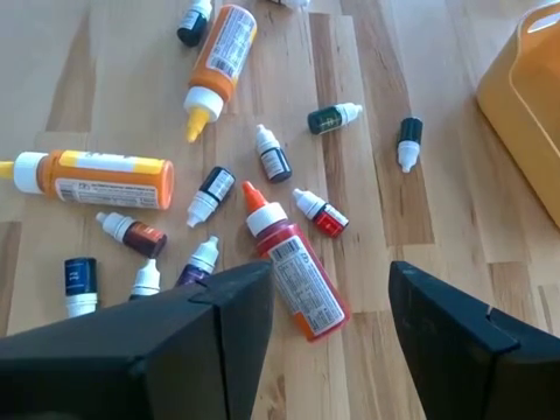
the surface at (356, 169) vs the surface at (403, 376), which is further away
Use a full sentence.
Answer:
Out of the surface at (356, 169) and the surface at (403, 376), the one further from the camera is the surface at (356, 169).
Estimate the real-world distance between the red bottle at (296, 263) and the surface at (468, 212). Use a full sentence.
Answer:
Going straight from the red bottle at (296, 263) to the surface at (468, 212) covers 171 millimeters.
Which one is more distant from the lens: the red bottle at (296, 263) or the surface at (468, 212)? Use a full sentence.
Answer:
Between the red bottle at (296, 263) and the surface at (468, 212), the object deeper in the scene is the surface at (468, 212).
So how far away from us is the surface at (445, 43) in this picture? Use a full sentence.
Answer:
The distance from the camera to the surface at (445, 43) is 375 millimeters.
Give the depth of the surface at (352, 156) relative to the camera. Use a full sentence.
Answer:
In camera coordinates, the surface at (352, 156) has a depth of 322 millimeters.
